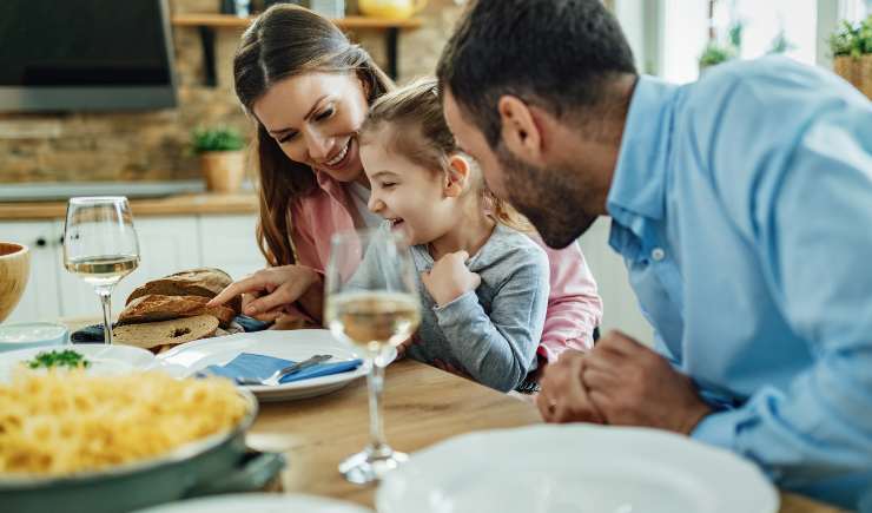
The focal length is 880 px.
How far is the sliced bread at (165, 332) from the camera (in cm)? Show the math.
Edges: (113, 340), (218, 327)
Actual size ≈ 19.3 cm
Size in the image = √((218 − 113)² + (340 − 327)²) = 106 px
Depth = focal length × actual size ÷ size in the image = 880 × 19.3 ÷ 106 = 160.2 cm
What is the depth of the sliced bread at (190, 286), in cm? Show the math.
Edges: (129, 293), (241, 301)
Actual size ≈ 23.3 cm
Size in the image = √((241 − 129)² + (301 − 293)²) = 112 px
Depth = focal length × actual size ÷ size in the image = 880 × 23.3 ÷ 112 = 183.1 cm
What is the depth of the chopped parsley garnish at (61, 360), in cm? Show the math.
Edges: (26, 361), (88, 360)
Actual size ≈ 8.2 cm
Size in the image = √((88 − 26)² + (361 − 360)²) = 62 px
Depth = focal length × actual size ÷ size in the image = 880 × 8.2 ÷ 62 = 116.4 cm
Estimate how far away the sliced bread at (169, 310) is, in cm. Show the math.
Edges: (120, 312), (236, 312)
Actual size ≈ 21.9 cm
Size in the image = 236 − 120 = 116 px
Depth = focal length × actual size ÷ size in the image = 880 × 21.9 ÷ 116 = 166.1 cm
